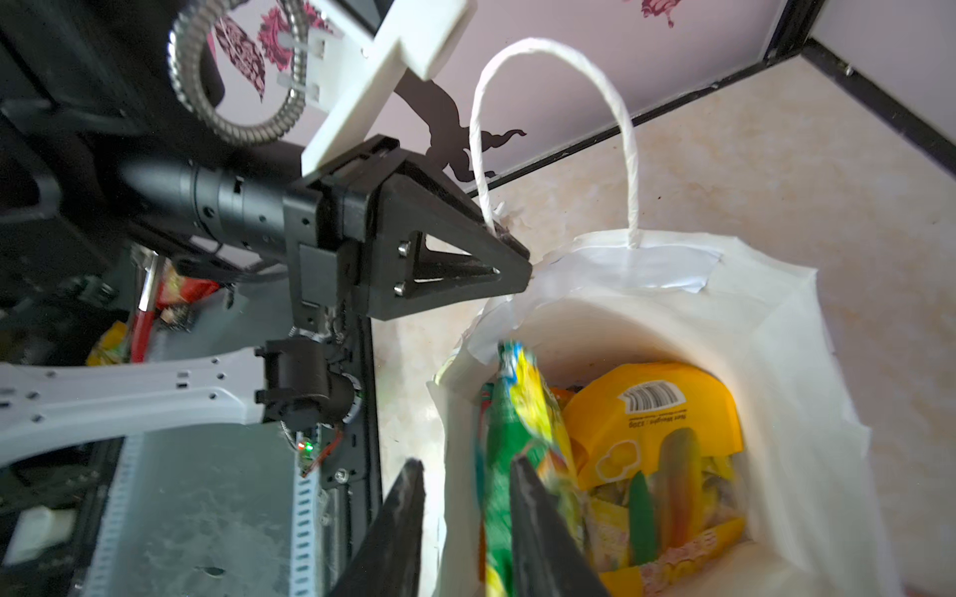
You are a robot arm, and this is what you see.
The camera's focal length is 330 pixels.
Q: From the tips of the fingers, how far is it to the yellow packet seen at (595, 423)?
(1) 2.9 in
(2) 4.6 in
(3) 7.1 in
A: 3
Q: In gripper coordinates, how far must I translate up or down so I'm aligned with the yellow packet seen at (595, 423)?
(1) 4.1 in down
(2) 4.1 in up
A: 1
